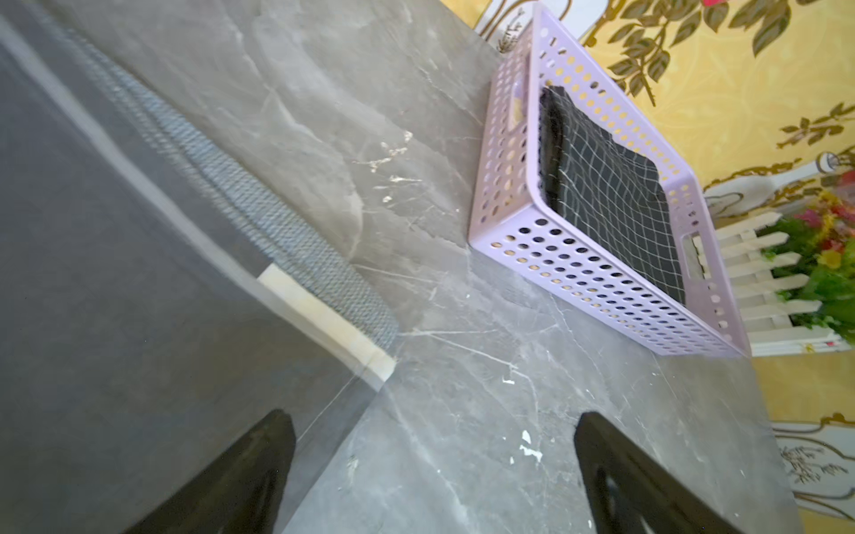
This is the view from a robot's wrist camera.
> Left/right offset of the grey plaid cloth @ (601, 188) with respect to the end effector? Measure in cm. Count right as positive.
17.9
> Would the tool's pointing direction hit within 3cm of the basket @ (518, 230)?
No
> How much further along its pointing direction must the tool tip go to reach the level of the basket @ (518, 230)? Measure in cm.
14.3
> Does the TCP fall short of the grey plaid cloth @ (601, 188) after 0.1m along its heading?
Yes
